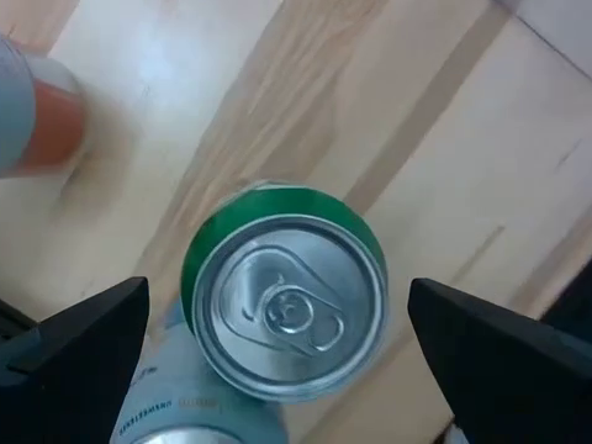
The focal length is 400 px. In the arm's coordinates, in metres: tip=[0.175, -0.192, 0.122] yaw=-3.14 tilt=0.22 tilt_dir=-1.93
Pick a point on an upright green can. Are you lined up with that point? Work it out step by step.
Upright green can: at (289, 302)
Where the gripper would land: (278, 294)
Offset right in the image ~ 0.003 m
Offset up in the image ~ -0.003 m
Image right, in the arm's axes = (cos(yaw), sin(yaw)) = (cos(-3.14), sin(-3.14)) = (-1.000, -0.002)
Image up, in the arm's axes = (-sin(yaw), cos(yaw)) = (0.002, -1.000)
Move = offset right * image right + offset up * image up = 0.003 * (-1.000, -0.002) + (-0.003) * (0.002, -1.000) = (-0.003, 0.003) m
Goal = tip + move = (0.175, -0.192) + (-0.003, 0.003) = (0.172, -0.189) m
Length of the move = sqrt((-0.003)**2 + 0.003**2) = 0.004 m
Lined up (within 0.02 m)? 0.004 < 0.02, so yes
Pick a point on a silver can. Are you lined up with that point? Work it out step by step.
Silver can: at (167, 413)
Where the gripper would land: (278, 294)
Offset right in the image ~ -0.032 m
Offset up in the image ~ -0.038 m
Image right, in the arm's axes = (cos(yaw), sin(yaw)) = (cos(-3.14), sin(-3.14)) = (-1.000, -0.002)
Image up, in the arm's axes = (-sin(yaw), cos(yaw)) = (0.002, -1.000)
Move = offset right * image right + offset up * image up = -0.032 * (-1.000, -0.002) + (-0.038) * (0.002, -1.000) = (0.032, 0.038) m
Goal = tip + move = (0.175, -0.192) + (0.032, 0.038) = (0.207, -0.154) m
Length of the move = sqrt(0.032**2 + 0.038**2) = 0.050 m
Lined up (within 0.02 m)? 0.050 >= 0.02, so no
